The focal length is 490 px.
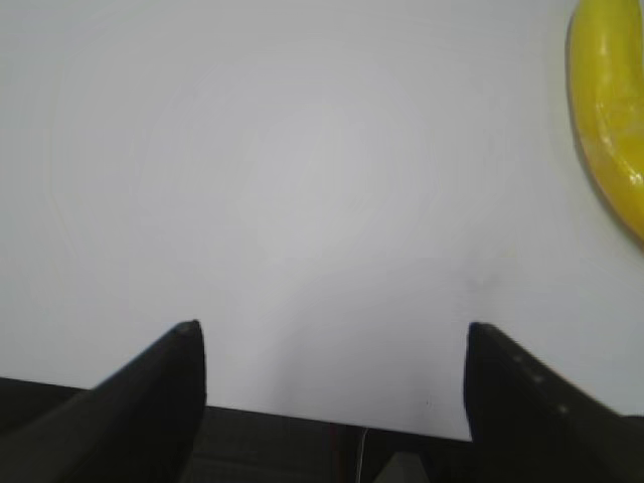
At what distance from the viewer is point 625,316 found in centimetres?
29.6

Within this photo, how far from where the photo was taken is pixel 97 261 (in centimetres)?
31.0

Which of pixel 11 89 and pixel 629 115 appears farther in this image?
pixel 11 89

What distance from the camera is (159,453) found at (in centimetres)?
9.3

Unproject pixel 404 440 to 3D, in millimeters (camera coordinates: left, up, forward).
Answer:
(-46, -124, 289)

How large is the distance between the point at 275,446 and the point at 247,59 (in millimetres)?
248

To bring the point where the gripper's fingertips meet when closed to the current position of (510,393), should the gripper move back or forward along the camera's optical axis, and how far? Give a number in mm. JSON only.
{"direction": "back", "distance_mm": 27}

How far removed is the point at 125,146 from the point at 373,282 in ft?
0.603

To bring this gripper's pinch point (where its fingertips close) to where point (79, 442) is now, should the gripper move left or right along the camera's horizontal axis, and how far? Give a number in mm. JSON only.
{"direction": "left", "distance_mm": 37}

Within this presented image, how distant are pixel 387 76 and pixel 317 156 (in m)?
0.073

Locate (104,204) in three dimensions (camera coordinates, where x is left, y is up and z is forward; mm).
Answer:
(141, 14, 317)

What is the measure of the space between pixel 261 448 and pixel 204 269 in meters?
0.113

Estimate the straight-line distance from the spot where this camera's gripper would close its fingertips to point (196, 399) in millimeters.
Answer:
33

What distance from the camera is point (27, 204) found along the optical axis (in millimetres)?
317

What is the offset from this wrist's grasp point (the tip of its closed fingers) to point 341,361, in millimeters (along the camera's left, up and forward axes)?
(-8, -47, 174)

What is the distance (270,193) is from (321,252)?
0.050m

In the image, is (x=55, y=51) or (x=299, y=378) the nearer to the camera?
(x=299, y=378)

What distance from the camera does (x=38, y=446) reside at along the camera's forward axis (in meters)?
0.069

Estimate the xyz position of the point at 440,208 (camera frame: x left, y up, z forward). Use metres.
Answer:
(-0.073, 0.012, 0.313)

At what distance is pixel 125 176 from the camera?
321 mm

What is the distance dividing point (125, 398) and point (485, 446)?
0.240ft

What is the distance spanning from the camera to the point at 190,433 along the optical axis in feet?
0.361

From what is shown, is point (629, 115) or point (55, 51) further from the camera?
point (55, 51)

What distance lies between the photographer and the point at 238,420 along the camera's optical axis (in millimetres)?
296

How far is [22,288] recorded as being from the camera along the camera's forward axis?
0.307 m
